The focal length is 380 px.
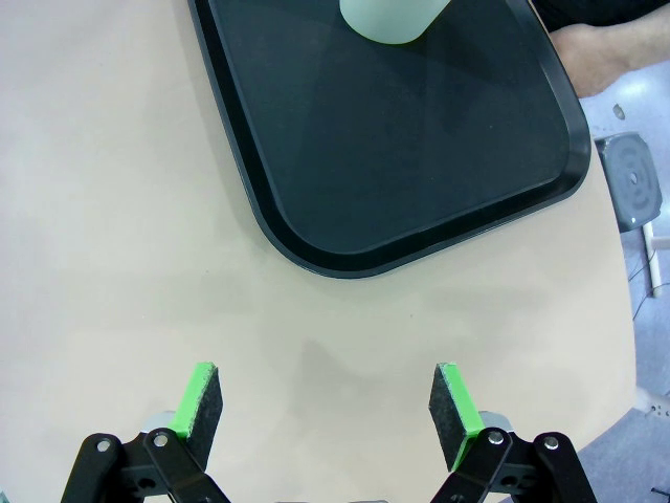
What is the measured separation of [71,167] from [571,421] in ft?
1.489

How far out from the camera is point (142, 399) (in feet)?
0.744

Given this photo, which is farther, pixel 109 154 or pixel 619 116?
pixel 619 116

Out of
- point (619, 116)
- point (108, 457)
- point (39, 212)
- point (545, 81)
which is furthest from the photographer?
point (619, 116)

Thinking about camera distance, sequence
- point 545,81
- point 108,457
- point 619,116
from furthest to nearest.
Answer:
point 619,116, point 545,81, point 108,457

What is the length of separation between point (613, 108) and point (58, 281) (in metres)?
1.955

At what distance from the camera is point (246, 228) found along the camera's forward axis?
234mm

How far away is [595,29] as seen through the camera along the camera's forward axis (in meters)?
0.257

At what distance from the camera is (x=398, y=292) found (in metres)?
0.248

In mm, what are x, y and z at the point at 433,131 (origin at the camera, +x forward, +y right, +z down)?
(245, 67, -89)

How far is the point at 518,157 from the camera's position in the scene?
254mm

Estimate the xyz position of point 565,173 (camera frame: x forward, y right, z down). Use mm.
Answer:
(259, 183, -70)

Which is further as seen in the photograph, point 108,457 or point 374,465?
point 374,465

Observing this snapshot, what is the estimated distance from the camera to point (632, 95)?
132.9 cm

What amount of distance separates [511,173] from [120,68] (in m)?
0.296

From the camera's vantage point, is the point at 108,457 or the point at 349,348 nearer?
the point at 108,457

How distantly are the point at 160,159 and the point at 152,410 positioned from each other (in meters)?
0.170

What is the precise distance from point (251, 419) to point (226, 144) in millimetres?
183

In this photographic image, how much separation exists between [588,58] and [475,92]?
16.0 cm

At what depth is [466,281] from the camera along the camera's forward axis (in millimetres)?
255

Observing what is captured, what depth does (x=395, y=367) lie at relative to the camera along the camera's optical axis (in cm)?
24.9

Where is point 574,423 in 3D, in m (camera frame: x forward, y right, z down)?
(0.274, 0.216, 0.148)

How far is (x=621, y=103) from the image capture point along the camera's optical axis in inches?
51.57
